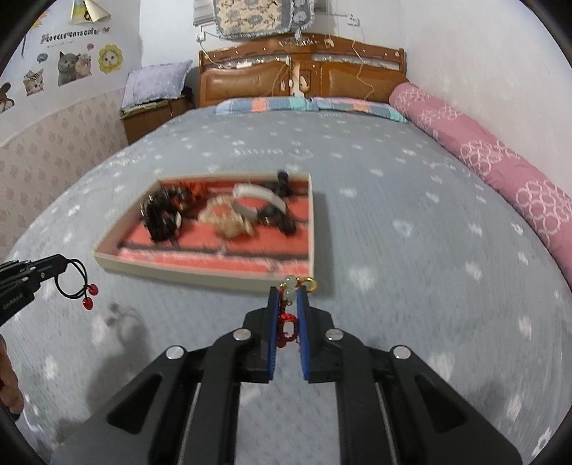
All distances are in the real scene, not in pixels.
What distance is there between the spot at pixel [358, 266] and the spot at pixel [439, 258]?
It's about 13.5 centimeters.
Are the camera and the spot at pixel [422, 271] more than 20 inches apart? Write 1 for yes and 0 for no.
0
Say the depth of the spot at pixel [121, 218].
I'd estimate 31.0 centimeters.
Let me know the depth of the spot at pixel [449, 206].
37.7 centimeters from the camera.
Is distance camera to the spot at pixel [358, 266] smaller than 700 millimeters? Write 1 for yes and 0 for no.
1
